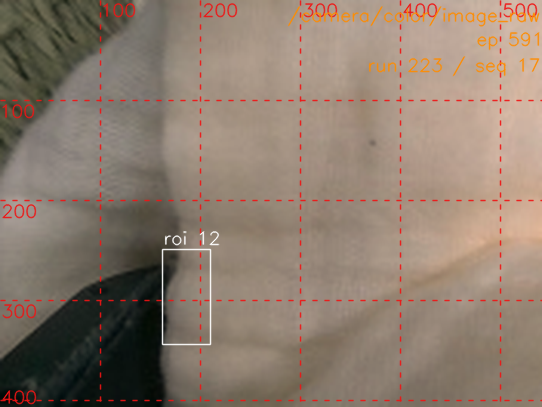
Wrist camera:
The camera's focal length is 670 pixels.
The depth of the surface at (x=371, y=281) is 79mm.
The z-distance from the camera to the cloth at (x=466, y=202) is 78mm.
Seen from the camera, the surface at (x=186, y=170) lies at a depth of 83mm.
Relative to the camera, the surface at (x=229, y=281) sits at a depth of 83mm.
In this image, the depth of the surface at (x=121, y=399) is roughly 80mm.
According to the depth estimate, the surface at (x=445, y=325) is 75mm from the camera.
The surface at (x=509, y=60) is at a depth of 77mm.
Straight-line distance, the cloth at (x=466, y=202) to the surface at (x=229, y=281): 30mm.
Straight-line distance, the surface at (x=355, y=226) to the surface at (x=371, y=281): 7mm.
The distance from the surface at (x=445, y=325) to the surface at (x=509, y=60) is 32mm.
